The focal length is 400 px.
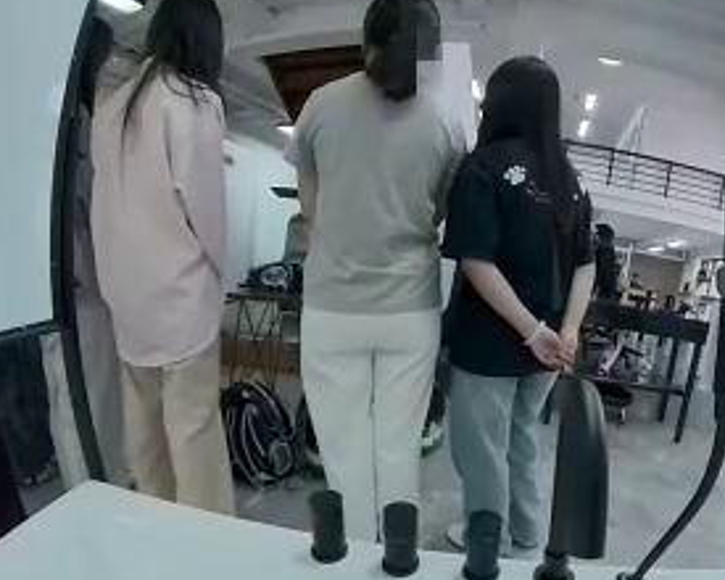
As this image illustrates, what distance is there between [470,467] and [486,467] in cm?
4.6

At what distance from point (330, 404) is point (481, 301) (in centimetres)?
45.3

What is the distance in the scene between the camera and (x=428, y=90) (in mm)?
913

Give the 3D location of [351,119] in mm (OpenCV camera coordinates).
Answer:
(-37, -361, 908)

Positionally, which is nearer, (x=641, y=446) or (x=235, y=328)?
(x=641, y=446)

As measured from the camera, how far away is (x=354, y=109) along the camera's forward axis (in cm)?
90.7

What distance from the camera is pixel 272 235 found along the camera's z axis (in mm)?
5301

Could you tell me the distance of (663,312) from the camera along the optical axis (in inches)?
75.03

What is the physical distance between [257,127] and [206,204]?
4.74 metres

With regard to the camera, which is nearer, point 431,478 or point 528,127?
point 528,127

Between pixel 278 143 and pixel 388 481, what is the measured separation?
5.11 metres

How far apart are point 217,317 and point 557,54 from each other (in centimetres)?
294.8

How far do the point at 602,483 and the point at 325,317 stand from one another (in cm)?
83.5

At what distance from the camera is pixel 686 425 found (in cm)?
208.9

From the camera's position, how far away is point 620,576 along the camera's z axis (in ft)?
1.08

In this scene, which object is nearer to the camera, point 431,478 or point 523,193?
point 523,193

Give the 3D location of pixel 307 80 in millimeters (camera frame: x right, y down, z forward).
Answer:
(-625, -2018, 4109)

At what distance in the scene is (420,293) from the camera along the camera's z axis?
37.91 inches

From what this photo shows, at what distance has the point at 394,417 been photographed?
3.339 feet

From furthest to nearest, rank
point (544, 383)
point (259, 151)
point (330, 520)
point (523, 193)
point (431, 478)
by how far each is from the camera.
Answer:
point (259, 151), point (431, 478), point (544, 383), point (523, 193), point (330, 520)

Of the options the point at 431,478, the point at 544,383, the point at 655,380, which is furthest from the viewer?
the point at 655,380

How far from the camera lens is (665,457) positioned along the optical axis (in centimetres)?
167.1

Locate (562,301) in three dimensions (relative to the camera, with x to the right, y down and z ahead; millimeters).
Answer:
(511, 10, 970)
